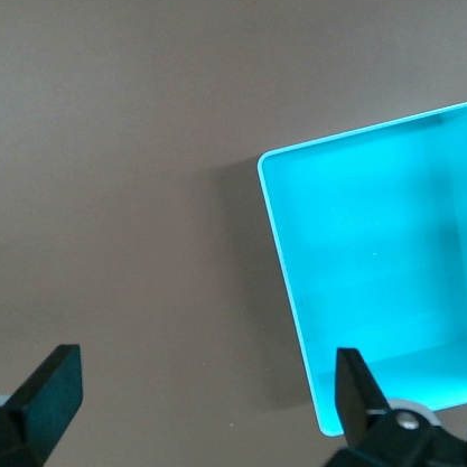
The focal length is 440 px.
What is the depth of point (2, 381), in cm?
55.4
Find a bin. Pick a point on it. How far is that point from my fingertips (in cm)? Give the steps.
Where the fingertips would meet: pixel (212, 357), depth ≈ 16.4 cm
Bin: pixel (395, 267), depth ≈ 54.2 cm
Forward = object depth − fingertip depth = 54.2 − 16.4 = 37.8 cm
Right of the fingertips ≈ 20.4 cm
Down from the fingertips ≈ 2.4 cm
Straight-line distance = √(forward² + right² + down²) = √(37.8² + 20.4² + 2.4²) = 43.0 cm
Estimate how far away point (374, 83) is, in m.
0.504
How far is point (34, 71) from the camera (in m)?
0.489
